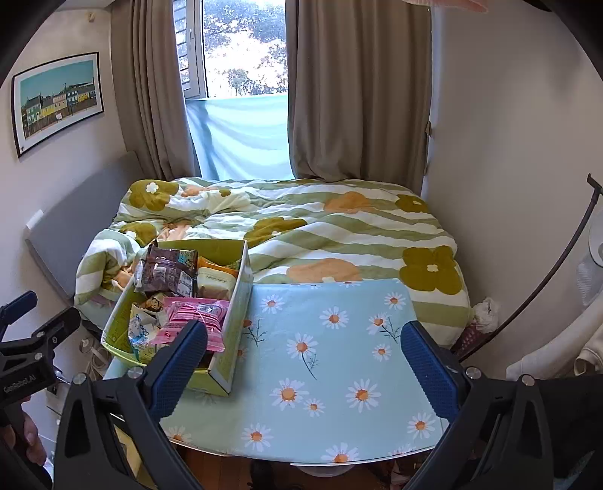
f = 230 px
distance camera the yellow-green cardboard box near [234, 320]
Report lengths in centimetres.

Seen from the camera, the yellow-green cardboard box near [234, 320] lies at a depth of 41.0 cm.

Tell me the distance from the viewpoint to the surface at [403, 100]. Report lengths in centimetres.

From the lens, the surface at [403, 100] is about 118.5 cm away.

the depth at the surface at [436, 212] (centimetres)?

The camera sees the surface at [436, 212] at a depth of 141.1 cm.

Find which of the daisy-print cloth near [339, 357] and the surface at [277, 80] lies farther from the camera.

In terms of distance to the camera, between the daisy-print cloth near [339, 357] and the surface at [277, 80] the larger belongs to the surface at [277, 80].

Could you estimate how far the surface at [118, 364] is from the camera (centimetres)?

The camera is separated from the surface at [118, 364] by 33.2 cm.

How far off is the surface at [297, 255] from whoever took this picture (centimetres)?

In camera coordinates, the surface at [297, 255] has a depth of 97.8 cm.

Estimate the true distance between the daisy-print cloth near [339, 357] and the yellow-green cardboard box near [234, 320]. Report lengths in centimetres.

The distance of the daisy-print cloth near [339, 357] from the yellow-green cardboard box near [234, 320] is about 22.7 cm.

